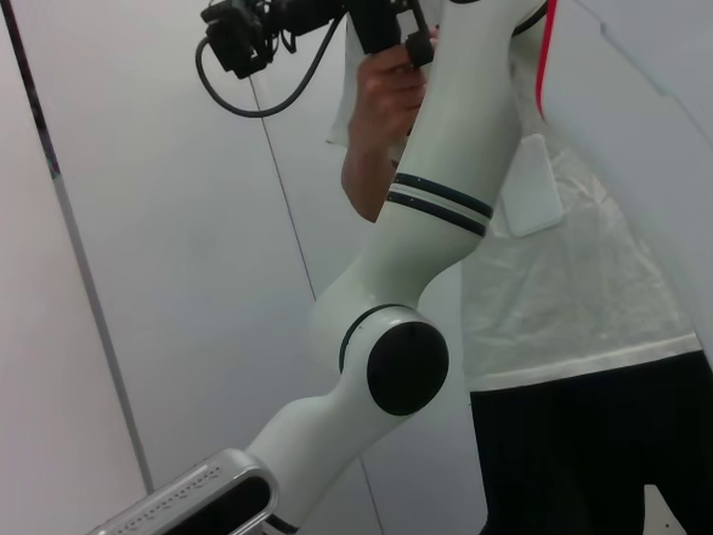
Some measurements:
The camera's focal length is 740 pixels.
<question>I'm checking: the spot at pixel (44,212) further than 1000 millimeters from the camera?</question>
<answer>nope</answer>
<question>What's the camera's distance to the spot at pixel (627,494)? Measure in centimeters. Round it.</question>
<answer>87</answer>
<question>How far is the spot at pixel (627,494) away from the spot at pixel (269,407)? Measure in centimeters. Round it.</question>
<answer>76</answer>
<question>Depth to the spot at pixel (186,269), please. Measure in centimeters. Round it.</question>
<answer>143</answer>
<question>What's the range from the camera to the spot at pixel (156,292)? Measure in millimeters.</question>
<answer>1396</answer>
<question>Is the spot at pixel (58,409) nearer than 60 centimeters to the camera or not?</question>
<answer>nope</answer>
